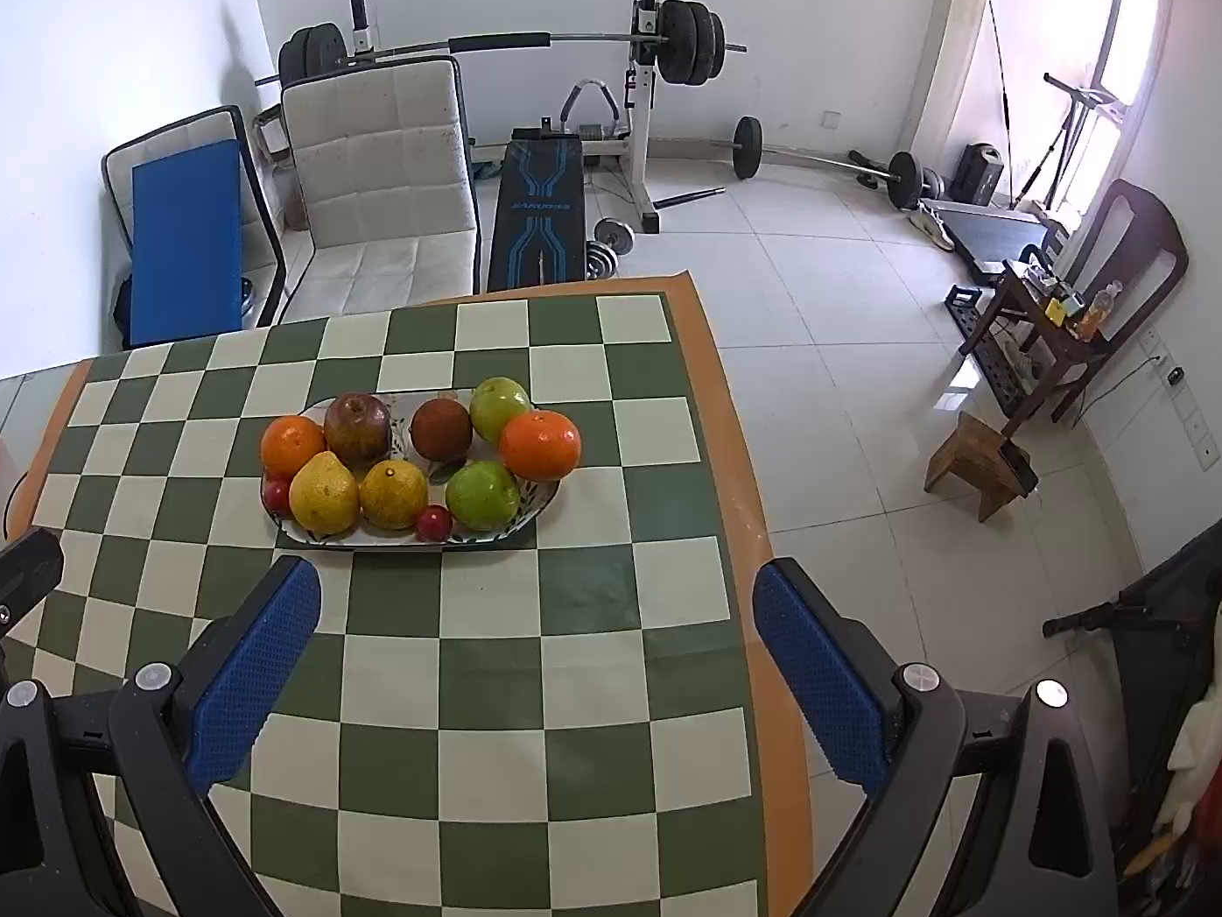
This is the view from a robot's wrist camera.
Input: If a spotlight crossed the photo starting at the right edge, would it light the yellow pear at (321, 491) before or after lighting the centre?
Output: After
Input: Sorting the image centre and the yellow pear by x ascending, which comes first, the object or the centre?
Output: The object
